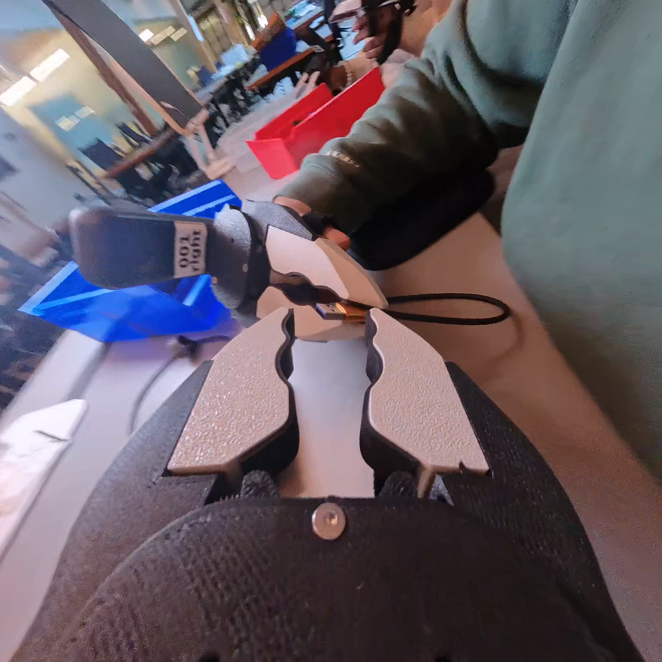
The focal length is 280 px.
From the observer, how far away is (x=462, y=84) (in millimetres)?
263

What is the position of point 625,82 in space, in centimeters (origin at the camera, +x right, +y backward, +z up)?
(14.9, -14.1, 12.6)

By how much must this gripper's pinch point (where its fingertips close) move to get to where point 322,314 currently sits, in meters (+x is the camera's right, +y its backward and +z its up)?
(-0.004, -0.015, 0.000)

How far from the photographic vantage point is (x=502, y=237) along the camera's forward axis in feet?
0.793

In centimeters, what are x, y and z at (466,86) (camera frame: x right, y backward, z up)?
(12.6, -25.9, 22.8)

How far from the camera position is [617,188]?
0.482 feet

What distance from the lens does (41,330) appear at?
1755 millimetres

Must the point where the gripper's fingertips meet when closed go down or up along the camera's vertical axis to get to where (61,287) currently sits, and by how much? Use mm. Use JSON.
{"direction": "up", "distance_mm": 61}

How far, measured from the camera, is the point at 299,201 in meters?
0.256

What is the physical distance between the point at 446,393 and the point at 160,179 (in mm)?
4082

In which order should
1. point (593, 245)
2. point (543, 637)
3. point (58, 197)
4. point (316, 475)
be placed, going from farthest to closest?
1. point (58, 197)
2. point (316, 475)
3. point (593, 245)
4. point (543, 637)

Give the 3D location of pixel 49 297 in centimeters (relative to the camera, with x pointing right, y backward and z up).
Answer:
(-43.2, -42.6, 5.1)

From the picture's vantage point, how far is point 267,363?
92 mm

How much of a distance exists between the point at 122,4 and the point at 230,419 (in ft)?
25.624

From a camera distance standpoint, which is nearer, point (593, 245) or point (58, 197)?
point (593, 245)

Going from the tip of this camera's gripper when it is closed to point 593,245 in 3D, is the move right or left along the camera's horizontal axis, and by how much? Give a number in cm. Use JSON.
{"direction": "right", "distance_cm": 15.2}

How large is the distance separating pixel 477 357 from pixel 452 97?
255 mm

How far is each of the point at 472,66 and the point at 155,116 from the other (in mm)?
5894

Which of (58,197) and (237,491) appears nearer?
(237,491)

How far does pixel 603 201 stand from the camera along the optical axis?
154 millimetres

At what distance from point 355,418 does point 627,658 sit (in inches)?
7.16

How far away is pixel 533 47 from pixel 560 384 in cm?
25.5

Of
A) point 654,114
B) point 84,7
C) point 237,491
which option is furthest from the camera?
point 84,7

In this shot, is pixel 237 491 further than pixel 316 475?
No

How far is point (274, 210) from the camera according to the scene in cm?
17.8

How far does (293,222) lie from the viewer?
0.170m

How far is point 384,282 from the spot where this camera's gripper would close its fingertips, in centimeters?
16.7
